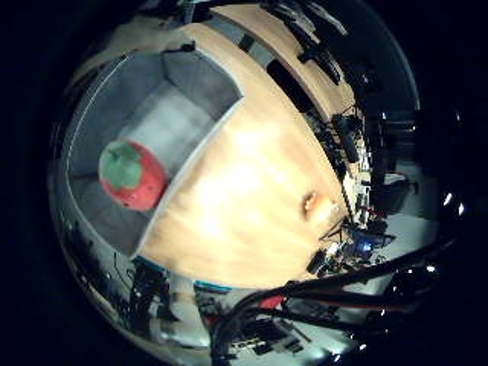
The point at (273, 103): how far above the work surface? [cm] Approximately 0.0 centimeters
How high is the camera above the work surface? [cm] Approximately 31.1 centimeters
